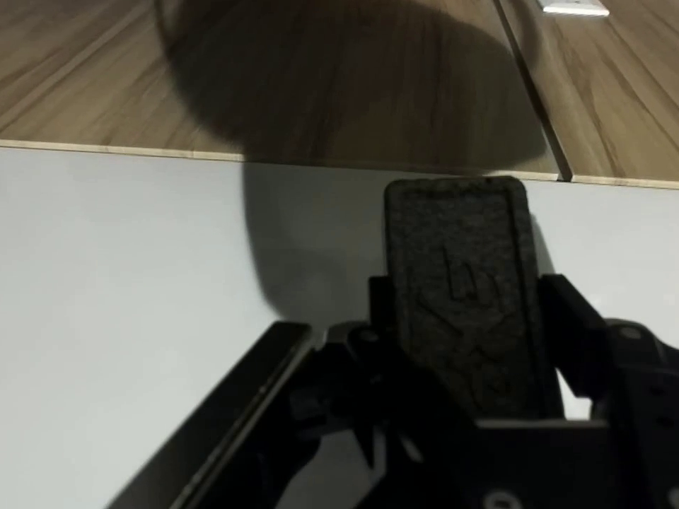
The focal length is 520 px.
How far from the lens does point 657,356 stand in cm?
11.1

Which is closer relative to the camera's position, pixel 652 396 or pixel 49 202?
pixel 652 396

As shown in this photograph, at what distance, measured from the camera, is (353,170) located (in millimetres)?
385

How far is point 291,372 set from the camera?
109mm

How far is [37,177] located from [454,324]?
350mm

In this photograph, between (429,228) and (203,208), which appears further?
(203,208)

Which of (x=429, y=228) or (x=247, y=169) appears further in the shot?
(x=247, y=169)

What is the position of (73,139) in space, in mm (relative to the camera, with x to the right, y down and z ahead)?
(-203, -88, 416)

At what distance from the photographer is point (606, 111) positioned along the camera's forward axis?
45.2 cm

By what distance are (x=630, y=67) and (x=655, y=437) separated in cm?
56.3

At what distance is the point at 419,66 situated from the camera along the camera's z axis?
1.720 feet

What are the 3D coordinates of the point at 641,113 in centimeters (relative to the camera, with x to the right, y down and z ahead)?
(27.4, -12.8, 45.1)

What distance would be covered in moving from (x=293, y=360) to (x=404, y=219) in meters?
0.08

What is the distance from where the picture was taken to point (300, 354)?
115 mm

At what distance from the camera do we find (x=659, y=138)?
41.6 centimetres

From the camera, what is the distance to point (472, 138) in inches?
16.33

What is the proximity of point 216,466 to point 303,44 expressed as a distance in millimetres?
547

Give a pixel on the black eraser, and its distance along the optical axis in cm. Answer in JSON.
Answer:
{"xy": [459, 240], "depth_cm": 16.9}
